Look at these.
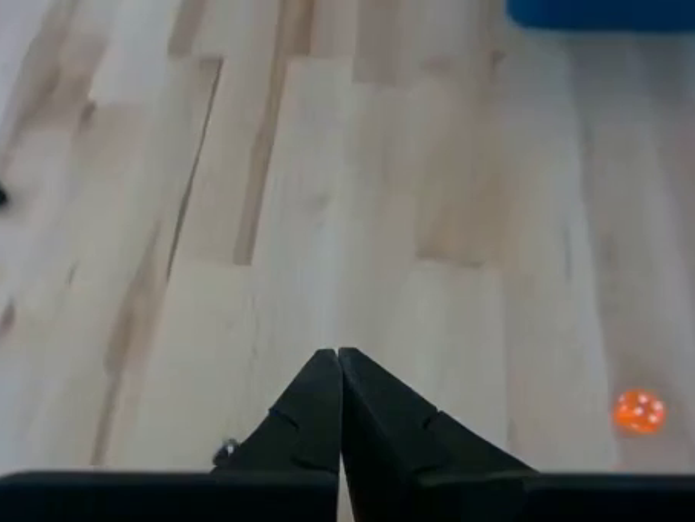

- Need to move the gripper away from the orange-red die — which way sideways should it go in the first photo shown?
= left
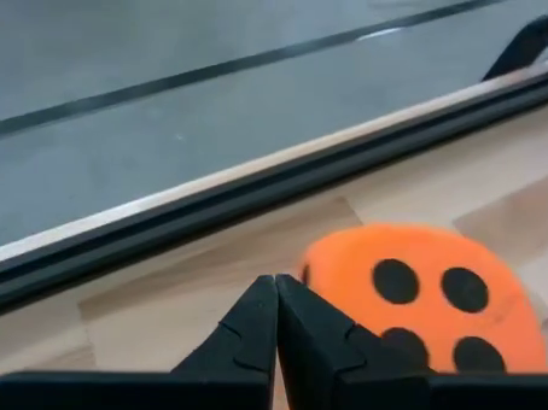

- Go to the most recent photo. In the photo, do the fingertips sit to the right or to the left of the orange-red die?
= left
